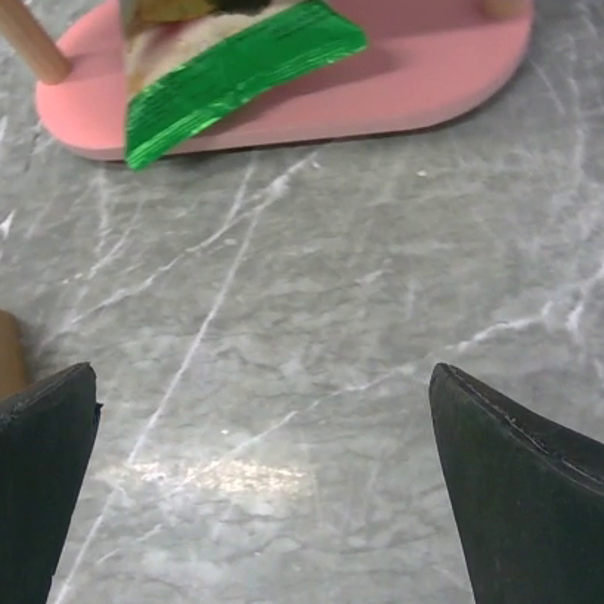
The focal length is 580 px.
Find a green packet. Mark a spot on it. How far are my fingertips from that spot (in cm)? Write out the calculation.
Where the fingertips would meet: at (261, 379), depth: about 14.9 cm
Green packet: at (220, 28), depth: about 36.8 cm
Forward = object depth - fingertip depth = 36.8 - 14.9 = 21.9 cm
Right of the fingertips: about -3.4 cm
Down from the fingertips: about -19.5 cm
Total distance = sqrt(forward^2 + right^2 + down^2) = sqrt(21.9^2 + (-3.4)^2 + (-19.5)^2) = 29.5 cm
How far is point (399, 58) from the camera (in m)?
0.41
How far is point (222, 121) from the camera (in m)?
0.42
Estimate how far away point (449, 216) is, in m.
0.38
